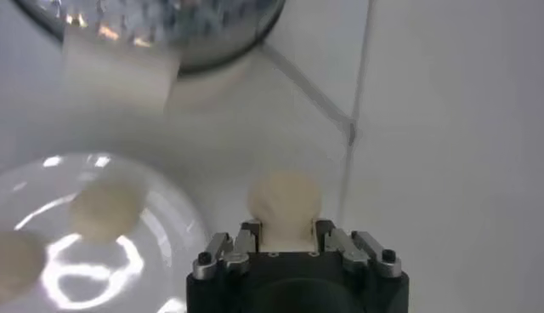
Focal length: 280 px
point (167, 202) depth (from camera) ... 38 centimeters.
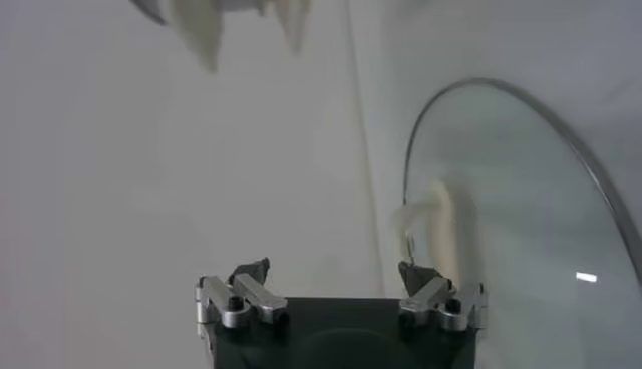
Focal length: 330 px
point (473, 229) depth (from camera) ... 25 centimeters.
